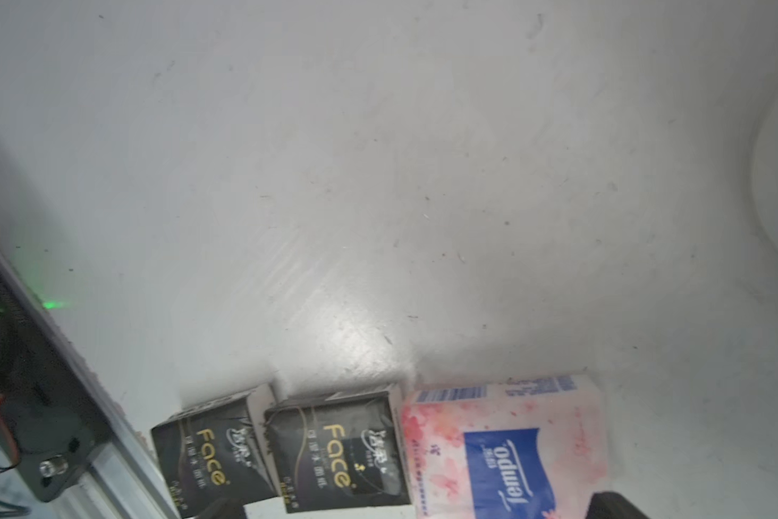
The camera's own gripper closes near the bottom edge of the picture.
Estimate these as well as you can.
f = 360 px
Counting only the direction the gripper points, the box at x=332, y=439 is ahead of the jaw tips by 0.048 m.
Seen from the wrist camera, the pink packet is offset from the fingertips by 0.039 m to the right.
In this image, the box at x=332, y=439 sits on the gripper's left.
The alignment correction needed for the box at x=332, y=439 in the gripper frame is 0.027 m to the left and 0.028 m down.
